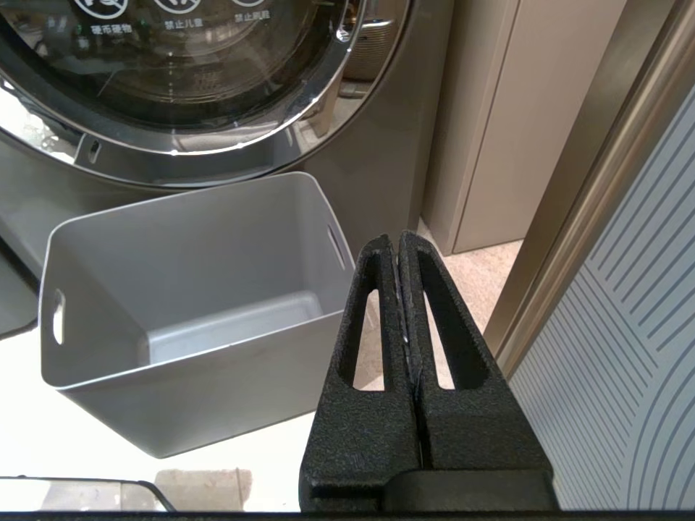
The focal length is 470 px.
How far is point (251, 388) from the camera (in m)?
0.61
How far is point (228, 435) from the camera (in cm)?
71.1
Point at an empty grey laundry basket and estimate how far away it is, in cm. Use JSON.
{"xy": [196, 318], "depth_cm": 83.7}
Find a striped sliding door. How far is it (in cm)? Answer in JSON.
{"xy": [689, 325], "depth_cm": 31.2}
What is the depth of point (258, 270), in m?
0.80
